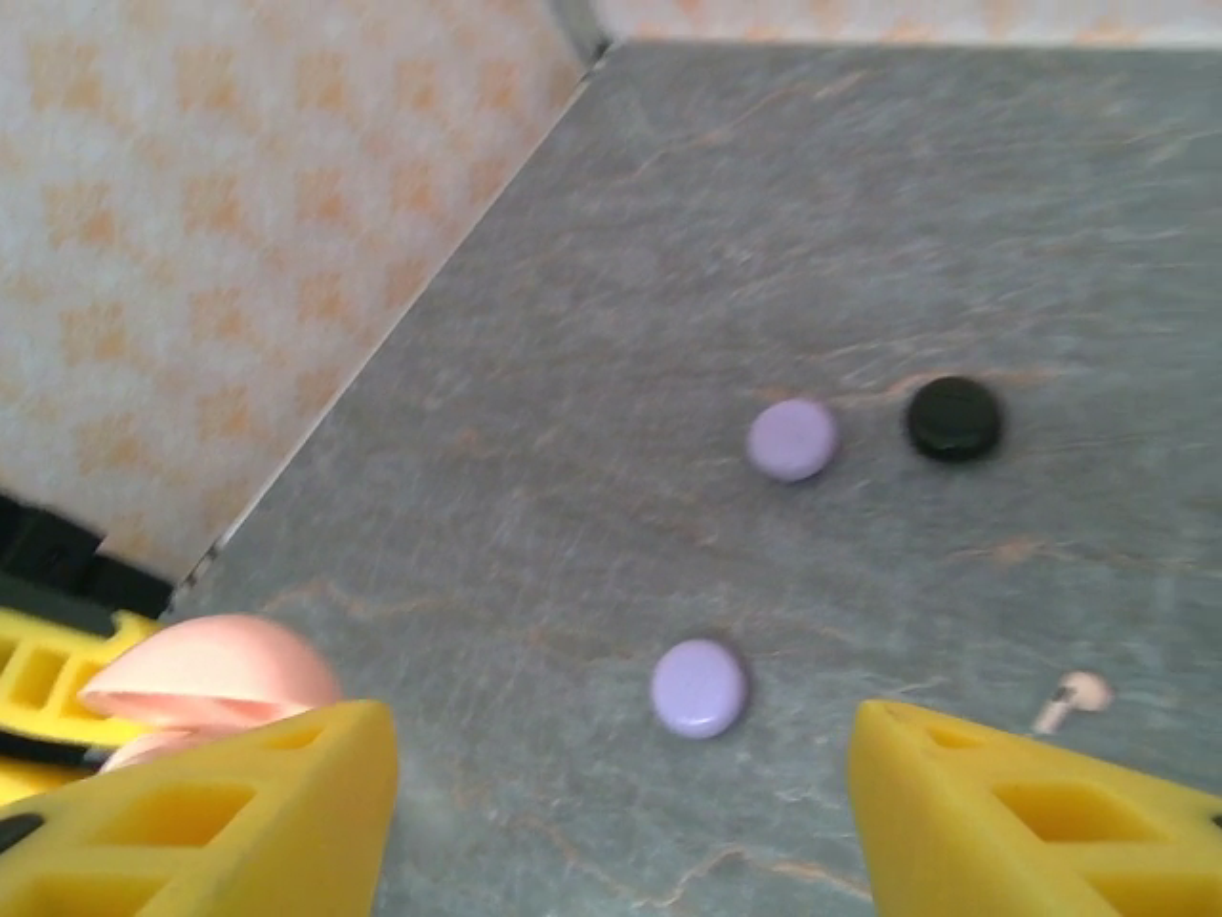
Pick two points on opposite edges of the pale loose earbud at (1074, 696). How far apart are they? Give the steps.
Actual span: about 3.1 cm
Endpoints: (1038, 714), (1105, 682)
Span in the image = sqrt((1105 - 1038)^2 + (714 - 682)^2) = 74 px
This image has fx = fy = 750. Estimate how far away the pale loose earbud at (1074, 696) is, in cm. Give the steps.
Depth = focal length * actual span / span in the image = 750 * 3.1 / 74 = 31.4 cm
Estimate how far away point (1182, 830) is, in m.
0.062
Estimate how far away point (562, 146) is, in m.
0.715
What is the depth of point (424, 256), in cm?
78.4
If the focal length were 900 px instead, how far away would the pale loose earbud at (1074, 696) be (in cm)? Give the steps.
Depth = focal length * actual span / span in the image = 900 * 3.1 / 74 = 37.7 cm
